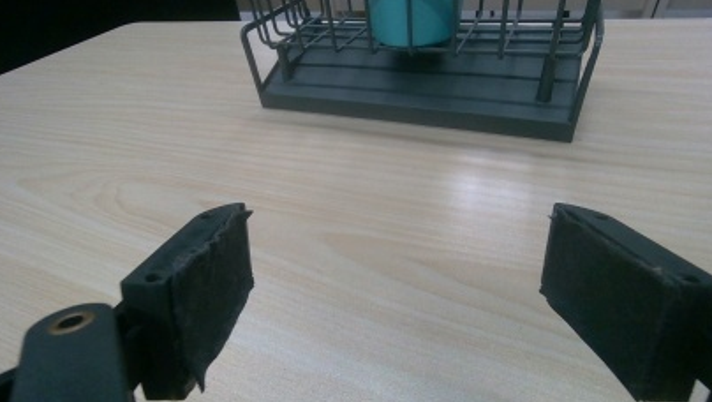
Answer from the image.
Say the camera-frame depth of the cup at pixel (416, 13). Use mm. 230
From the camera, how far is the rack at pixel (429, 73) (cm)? 26.8
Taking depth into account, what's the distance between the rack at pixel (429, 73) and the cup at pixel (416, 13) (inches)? 1.9
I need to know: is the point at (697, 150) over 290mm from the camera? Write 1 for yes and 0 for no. 0
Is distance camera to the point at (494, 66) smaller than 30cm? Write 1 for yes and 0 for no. 1
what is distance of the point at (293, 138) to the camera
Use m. 0.273
